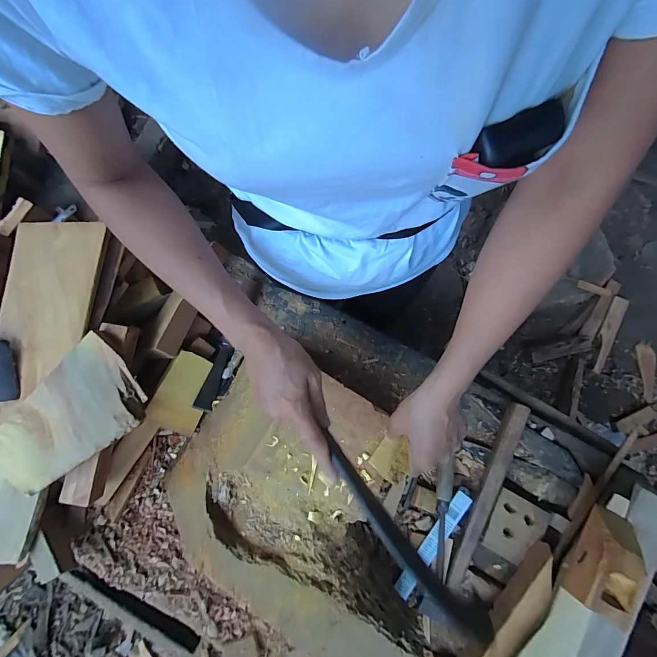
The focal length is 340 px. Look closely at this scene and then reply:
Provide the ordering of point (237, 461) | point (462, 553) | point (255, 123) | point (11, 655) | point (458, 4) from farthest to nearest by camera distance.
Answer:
point (11, 655) → point (462, 553) → point (237, 461) → point (255, 123) → point (458, 4)

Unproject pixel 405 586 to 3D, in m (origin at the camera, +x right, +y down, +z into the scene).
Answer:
(0.126, 0.430, 0.567)

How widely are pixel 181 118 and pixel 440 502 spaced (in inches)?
25.43

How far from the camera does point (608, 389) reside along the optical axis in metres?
1.248

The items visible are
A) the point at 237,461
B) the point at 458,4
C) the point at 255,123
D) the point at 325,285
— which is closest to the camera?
the point at 458,4

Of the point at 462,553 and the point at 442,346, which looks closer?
the point at 462,553

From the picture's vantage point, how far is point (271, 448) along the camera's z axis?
1.595 feet

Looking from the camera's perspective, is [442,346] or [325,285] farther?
[442,346]

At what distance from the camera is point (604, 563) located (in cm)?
47.1

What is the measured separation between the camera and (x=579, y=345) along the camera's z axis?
125.6 cm

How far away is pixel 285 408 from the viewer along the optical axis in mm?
350

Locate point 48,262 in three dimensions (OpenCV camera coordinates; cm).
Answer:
(-45.9, -10.7, 55.2)

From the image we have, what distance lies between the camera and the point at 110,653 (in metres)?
1.040

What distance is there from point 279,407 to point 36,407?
43.7 centimetres

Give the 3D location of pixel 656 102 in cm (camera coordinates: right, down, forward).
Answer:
(18.2, -12.6, 19.4)

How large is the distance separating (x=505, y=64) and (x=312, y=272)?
0.283m

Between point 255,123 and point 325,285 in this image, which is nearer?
point 255,123

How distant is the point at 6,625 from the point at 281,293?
1413 mm

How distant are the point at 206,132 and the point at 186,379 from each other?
51.8cm

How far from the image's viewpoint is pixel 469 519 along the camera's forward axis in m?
0.592

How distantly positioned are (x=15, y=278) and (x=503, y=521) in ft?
2.958

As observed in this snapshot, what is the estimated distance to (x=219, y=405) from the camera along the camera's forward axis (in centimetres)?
62.8

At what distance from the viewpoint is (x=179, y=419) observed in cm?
59.7
